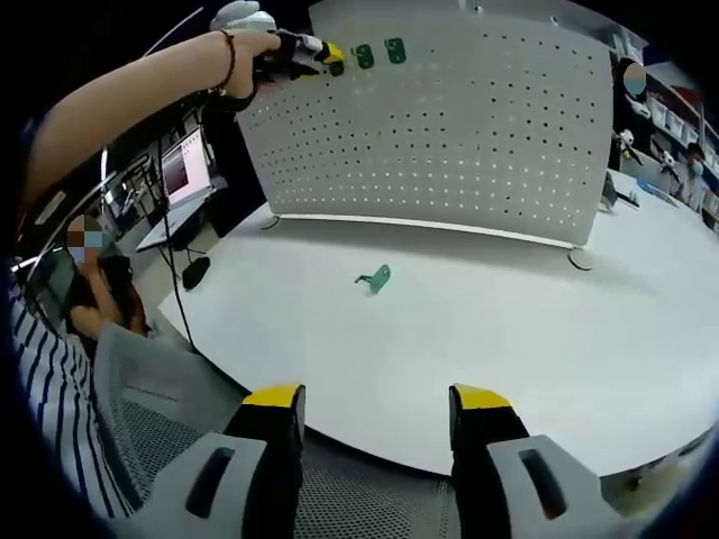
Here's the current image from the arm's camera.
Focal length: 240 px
how far behind the white counter near x=506, y=337, depth-wise, is the loose green hook assembly near x=375, y=277, in cm?
Answer:
Something like 8.4 centimeters.
how far behind pixel x=512, y=365, depth-wise, is pixel x=478, y=189, in cm?
Answer:
Something like 12.7 centimeters.
how far behind pixel x=400, y=387, depth-wise, is pixel x=458, y=240, in cm?
Answer:
Something like 16.0 centimeters.
how far behind pixel x=397, y=420, depth-wise, is pixel x=508, y=174, in cm?
Answer:
Something like 9.9 centimeters.
How long would a straight line from pixel x=458, y=240 to the white counter near x=506, y=337 be, in cm?
Answer:
Roughly 19.5 centimeters.
